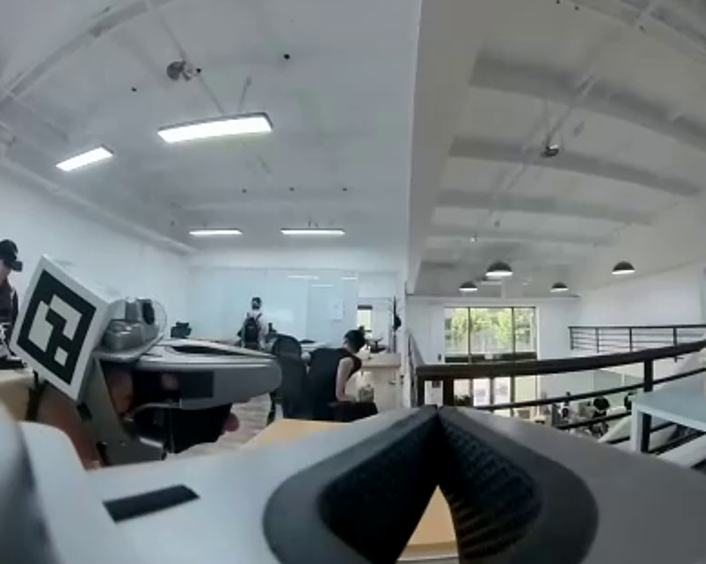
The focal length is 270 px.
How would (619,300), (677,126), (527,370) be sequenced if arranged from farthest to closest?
(619,300) > (677,126) > (527,370)

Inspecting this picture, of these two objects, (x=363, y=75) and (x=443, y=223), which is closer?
(x=363, y=75)

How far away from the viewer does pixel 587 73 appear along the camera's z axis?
5.492ft

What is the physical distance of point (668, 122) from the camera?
1579 mm

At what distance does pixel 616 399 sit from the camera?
655.6 centimetres

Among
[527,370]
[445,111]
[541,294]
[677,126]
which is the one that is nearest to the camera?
[445,111]

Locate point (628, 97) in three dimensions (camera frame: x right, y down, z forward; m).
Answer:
(2.851, -2.146, 1.662)

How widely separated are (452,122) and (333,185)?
450.1 cm

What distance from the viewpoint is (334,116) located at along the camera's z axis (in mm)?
3462

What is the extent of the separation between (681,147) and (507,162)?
286.8 cm

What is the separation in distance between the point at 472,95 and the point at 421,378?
10.162ft

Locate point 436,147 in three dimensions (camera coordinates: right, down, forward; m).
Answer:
(0.426, -0.748, 1.374)

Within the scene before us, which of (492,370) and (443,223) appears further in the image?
(443,223)

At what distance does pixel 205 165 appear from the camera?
494.6 centimetres

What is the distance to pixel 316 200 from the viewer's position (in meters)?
6.073

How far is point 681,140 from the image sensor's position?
1.578 meters

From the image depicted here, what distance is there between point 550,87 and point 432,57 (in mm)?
2396

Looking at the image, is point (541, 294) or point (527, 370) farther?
point (541, 294)

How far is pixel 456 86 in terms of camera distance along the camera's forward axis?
36.67 inches

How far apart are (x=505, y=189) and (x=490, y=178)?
554mm

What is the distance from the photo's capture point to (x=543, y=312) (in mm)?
7015

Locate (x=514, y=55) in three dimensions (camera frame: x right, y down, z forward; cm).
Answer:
(136.9, -221.3, 185.0)

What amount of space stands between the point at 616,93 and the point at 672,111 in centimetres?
88.7
